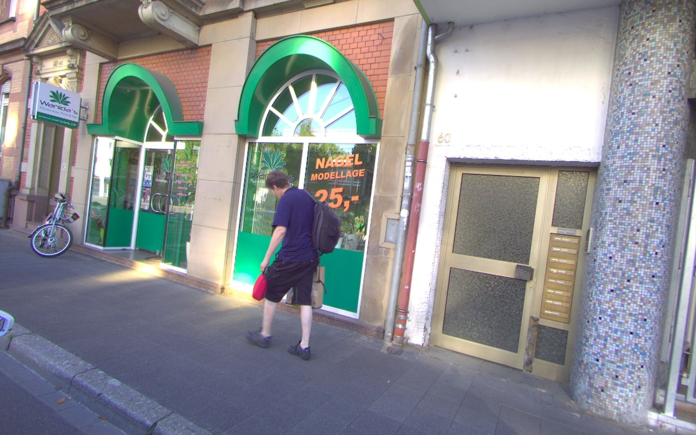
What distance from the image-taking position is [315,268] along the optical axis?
11.7ft

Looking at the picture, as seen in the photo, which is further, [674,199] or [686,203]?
[686,203]

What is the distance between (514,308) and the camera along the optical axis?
402cm

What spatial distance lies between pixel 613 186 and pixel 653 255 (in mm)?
637

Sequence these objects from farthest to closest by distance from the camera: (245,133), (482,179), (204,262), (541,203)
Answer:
(204,262), (245,133), (482,179), (541,203)

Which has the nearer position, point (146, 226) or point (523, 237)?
point (523, 237)

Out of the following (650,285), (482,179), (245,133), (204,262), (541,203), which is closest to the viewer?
(650,285)

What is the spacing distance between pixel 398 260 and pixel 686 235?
2.67 m

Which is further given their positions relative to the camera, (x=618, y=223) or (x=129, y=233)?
(x=129, y=233)

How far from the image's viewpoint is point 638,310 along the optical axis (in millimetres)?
2974

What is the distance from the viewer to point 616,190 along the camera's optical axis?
3144mm

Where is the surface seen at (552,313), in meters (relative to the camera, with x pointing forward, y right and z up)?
(3.83, 2.18, -0.88)

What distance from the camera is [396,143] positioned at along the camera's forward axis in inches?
174

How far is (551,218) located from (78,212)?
29.0 feet

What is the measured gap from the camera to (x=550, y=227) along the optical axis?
3.89 meters

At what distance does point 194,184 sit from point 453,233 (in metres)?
4.73

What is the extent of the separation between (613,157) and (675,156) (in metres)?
0.41

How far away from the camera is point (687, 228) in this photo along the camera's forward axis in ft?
10.5

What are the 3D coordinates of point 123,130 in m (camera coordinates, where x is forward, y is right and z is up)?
(7.33, -4.64, 1.91)

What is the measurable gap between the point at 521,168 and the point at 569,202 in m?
0.61

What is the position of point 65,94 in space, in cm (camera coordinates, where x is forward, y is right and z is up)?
(726, -577, 259)

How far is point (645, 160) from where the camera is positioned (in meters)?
3.00

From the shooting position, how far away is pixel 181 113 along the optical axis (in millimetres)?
6253
